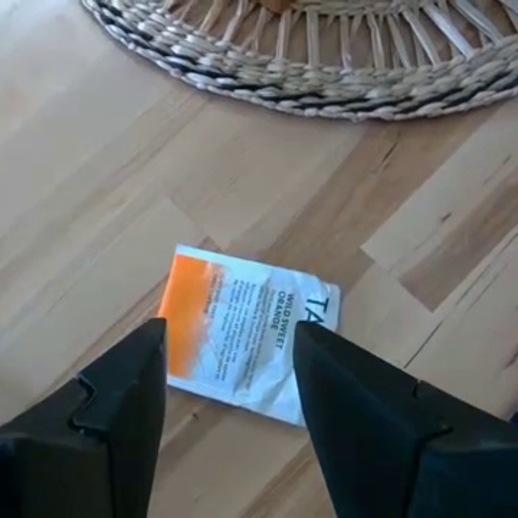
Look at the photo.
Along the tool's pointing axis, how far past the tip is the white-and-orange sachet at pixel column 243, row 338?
Around 8.9 cm
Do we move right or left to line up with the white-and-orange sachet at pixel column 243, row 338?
Right
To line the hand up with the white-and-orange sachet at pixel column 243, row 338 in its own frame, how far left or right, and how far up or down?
1.1 cm right, 4.8 cm down
